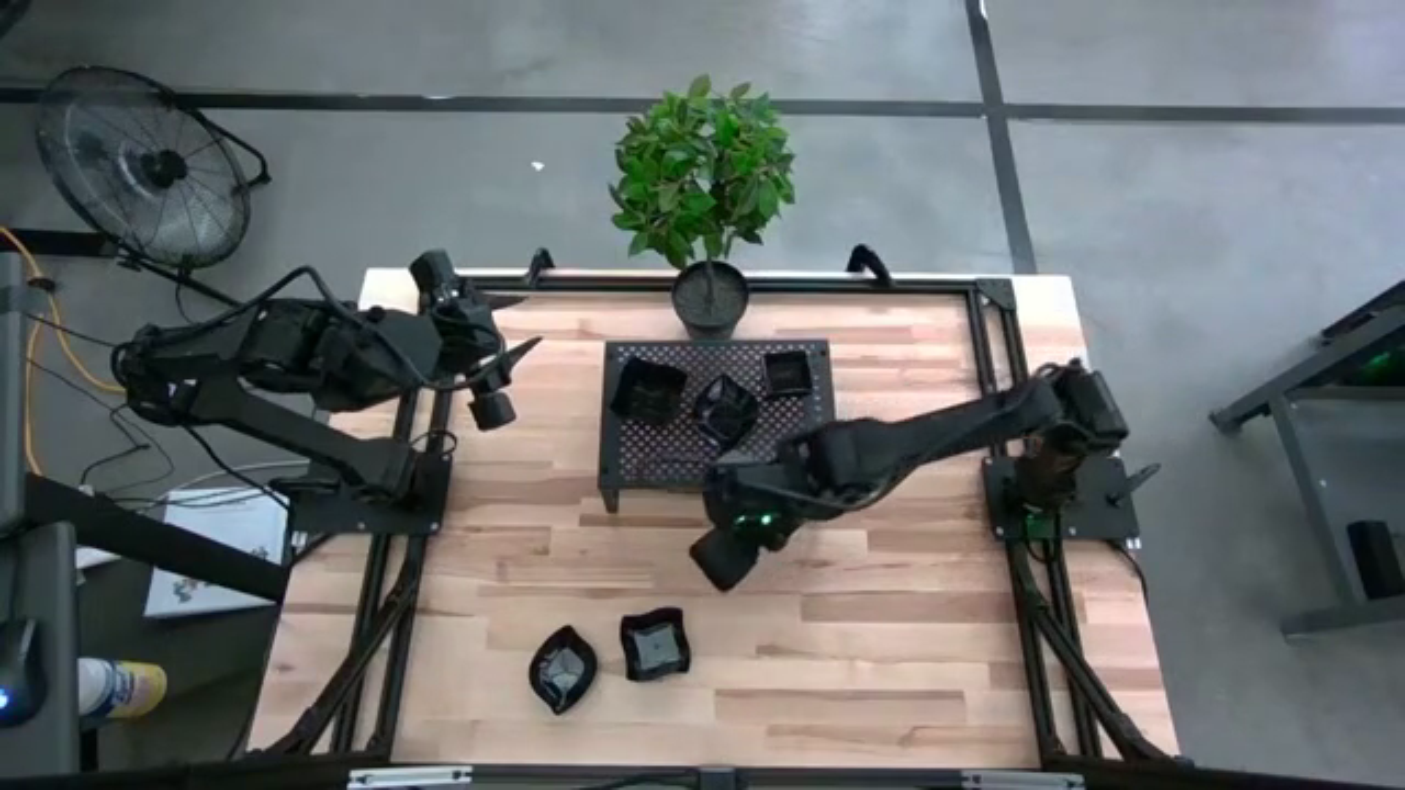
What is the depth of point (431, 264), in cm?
65.8
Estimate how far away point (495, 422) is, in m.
0.679
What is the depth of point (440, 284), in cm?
66.0
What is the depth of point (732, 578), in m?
0.735
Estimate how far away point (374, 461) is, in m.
0.885
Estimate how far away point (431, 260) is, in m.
0.657
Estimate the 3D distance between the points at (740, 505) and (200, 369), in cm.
50.7
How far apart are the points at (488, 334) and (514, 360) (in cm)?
8.8
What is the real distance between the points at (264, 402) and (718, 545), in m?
0.542
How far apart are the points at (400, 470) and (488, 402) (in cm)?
31.6
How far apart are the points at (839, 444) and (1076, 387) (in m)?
0.248
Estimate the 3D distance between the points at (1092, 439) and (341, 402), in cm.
68.0
